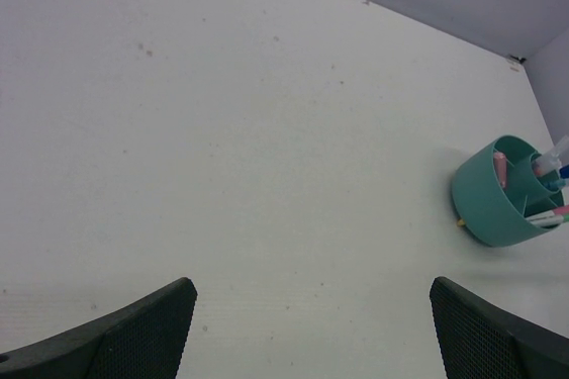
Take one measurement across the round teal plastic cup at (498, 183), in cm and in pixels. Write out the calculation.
True size ≈ 13.9 cm
Edge pixels: (480, 150), (529, 239)
Apparent size = √((529 - 480)² + (239 - 150)²) = 102 px
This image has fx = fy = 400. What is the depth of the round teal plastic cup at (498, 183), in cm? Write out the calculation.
Depth = focal length × true size / apparent size = 400 × 13.9 / 102 = 54.5 cm
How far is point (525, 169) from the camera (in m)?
0.518
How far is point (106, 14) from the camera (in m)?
0.424
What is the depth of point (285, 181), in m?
0.461
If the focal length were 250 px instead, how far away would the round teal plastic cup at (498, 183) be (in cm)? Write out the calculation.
Depth = focal length × true size / apparent size = 250 × 13.9 / 102 = 34.1 cm
